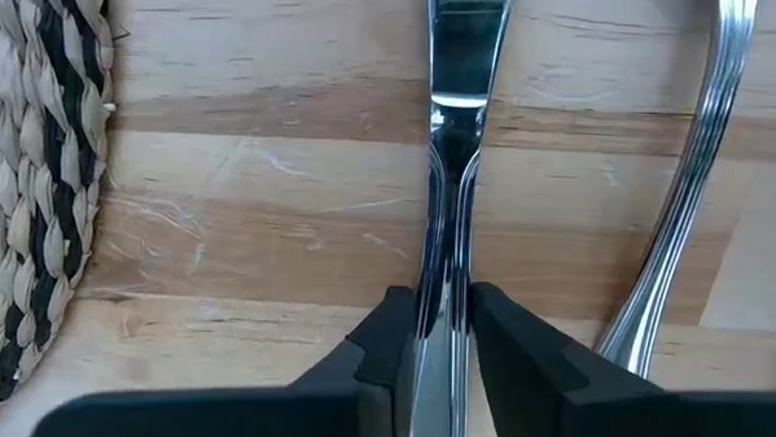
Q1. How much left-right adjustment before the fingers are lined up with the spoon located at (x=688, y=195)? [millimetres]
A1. Roughly 54 millimetres right.

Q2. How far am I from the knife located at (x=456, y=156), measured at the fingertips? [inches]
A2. 1.5 inches, roughly.

